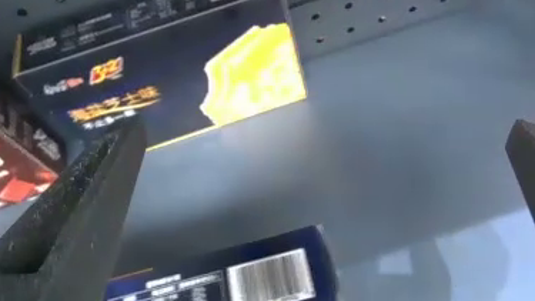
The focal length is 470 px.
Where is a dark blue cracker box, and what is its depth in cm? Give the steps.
Position in the image: (177, 54)
Edges: (34, 106), (288, 24)
Size in the image = sqrt((288 - 34)**2 + (106 - 24)**2) = 267 px
Physical size ~ 16.2 cm
Distance from the camera = focal length * physical size / size in the image = 470 * 16.2 / 267 = 28.5 cm
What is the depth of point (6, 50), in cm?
29.0
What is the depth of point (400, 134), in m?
0.319
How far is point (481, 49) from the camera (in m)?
0.344
